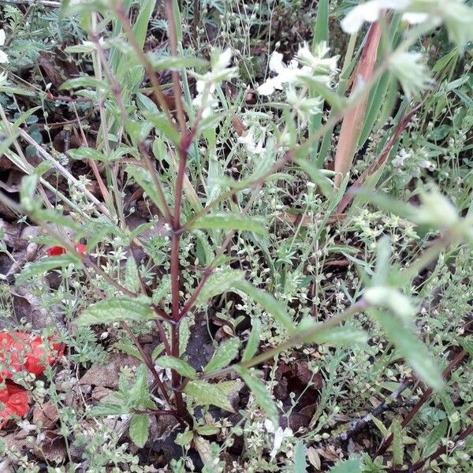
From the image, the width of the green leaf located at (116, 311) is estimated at 0.014 metres.
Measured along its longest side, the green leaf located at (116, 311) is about 0.044 metres.
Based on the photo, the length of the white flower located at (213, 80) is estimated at 0.038 metres.
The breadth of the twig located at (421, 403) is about 0.005 metres.
